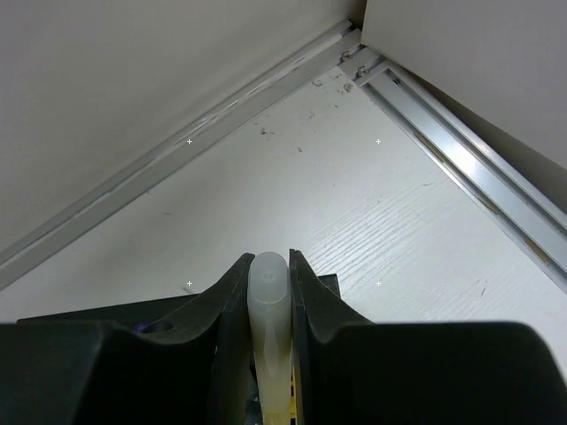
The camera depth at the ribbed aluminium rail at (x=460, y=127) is thirty-six centimetres.
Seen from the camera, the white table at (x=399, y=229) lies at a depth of thirty-two centimetres.
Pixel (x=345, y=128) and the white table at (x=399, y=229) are twelve centimetres apart.
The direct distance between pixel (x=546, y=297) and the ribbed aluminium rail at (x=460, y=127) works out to eighteen centimetres.
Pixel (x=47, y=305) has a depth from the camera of thirty-four centimetres.
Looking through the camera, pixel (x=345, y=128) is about thirty-six centimetres away.
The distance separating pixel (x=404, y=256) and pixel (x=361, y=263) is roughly four centimetres.
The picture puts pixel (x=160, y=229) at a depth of thirty-five centimetres.
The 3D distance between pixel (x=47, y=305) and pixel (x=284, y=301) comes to thirty-three centimetres.
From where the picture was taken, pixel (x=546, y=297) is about twenty-eight centimetres away.
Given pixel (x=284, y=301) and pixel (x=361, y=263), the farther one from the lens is pixel (x=361, y=263).
